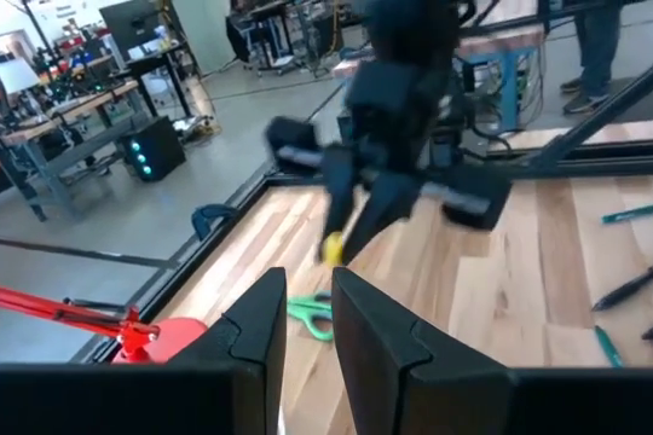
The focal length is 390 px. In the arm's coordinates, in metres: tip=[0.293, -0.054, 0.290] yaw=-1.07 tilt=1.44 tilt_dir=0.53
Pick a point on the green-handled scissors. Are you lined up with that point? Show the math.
Green-handled scissors: at (311, 317)
Going straight down, the gripper lands: below the picture
Error right in the picture ≈ -0.033 m
Error up in the picture ≈ 0.301 m
Picture right, in the arm's axes = (cos(yaw), sin(yaw)) = (cos(-1.07), sin(-1.07)) = (0.480, -0.877)
Picture up, in the arm's axes = (-sin(yaw), cos(yaw)) = (0.877, 0.480)
Move = error right × picture right + error up × picture up = -0.033 × (0.480, -0.877) + 0.301 × (0.877, 0.480) = (0.248, 0.173) m
Goal = tip + move = (0.293, -0.054) + (0.248, 0.173) = (0.541, 0.119) m
Length of the move = √(0.248² + 0.173²) = 0.302 m
Lined up (within 0.02 m)? 0.302 ≥ 0.02, so no
